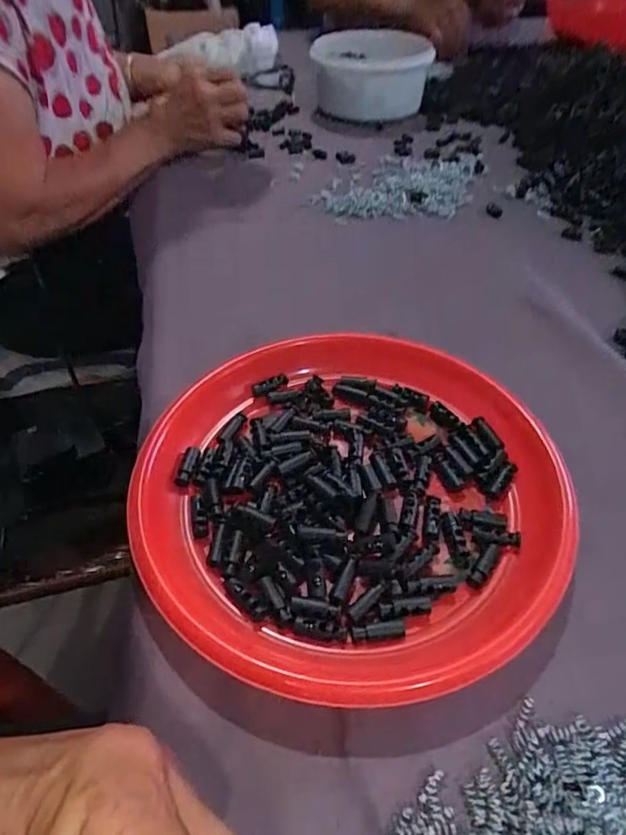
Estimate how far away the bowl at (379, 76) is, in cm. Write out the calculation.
Opposite edges: (309, 57), (435, 57)
Physical size ≈ 18.0 cm
Size in the image = 435 - 309 = 126 px
Focal length ≈ 520 px
Depth = focal length * physical size / size in the image = 520 * 18.0 / 126 = 74.3 cm
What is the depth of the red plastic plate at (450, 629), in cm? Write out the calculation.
Opposite edges: (127, 522), (578, 522)
Physical size ≈ 25.2 cm
Size in the image = 578 - 127 = 451 px
Depth = focal length * physical size / size in the image = 520 * 25.2 / 451 = 29.1 cm
